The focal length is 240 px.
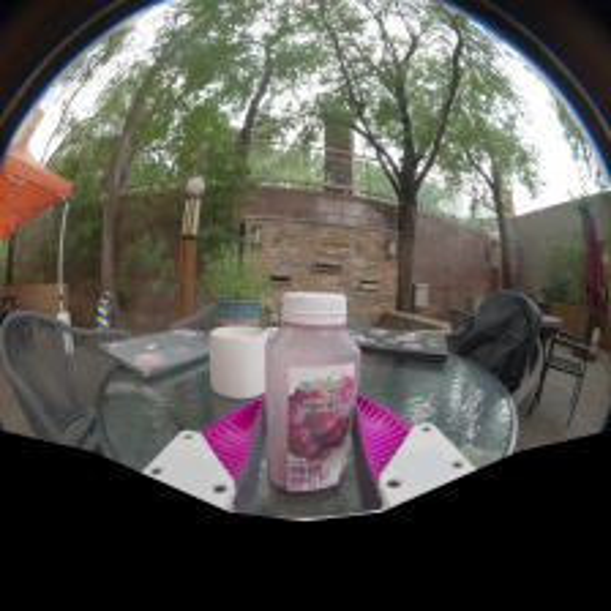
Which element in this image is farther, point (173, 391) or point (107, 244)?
point (107, 244)

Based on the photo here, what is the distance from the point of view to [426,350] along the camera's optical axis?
1.729 feet

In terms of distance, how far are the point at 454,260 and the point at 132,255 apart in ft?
18.915

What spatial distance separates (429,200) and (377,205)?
3.922 ft

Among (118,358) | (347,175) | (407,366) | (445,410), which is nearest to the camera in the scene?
(445,410)

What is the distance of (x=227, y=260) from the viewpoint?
65.1 cm

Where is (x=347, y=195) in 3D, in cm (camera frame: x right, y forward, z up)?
(68.8, 369.5, 184.4)

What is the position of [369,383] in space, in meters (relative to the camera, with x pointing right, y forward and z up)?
(0.115, 0.412, -0.145)

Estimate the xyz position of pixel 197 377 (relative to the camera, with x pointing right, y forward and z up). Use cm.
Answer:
(-19.8, 38.6, -13.4)

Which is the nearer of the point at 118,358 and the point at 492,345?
the point at 118,358

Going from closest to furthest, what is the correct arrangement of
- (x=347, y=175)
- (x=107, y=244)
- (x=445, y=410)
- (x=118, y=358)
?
(x=445, y=410) → (x=118, y=358) → (x=107, y=244) → (x=347, y=175)

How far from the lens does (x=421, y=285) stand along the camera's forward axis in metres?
3.951

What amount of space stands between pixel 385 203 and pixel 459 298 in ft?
8.106

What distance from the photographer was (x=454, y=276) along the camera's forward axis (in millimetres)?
4140

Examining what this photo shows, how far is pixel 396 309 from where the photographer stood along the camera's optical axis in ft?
12.953

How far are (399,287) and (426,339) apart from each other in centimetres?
348.6

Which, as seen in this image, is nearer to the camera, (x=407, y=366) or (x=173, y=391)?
(x=173, y=391)

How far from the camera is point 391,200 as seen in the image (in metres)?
3.859

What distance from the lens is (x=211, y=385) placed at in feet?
1.193

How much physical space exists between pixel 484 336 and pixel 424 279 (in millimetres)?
3756

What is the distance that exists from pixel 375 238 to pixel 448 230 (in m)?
1.809

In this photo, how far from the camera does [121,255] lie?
9.048ft

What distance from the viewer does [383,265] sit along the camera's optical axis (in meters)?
3.836
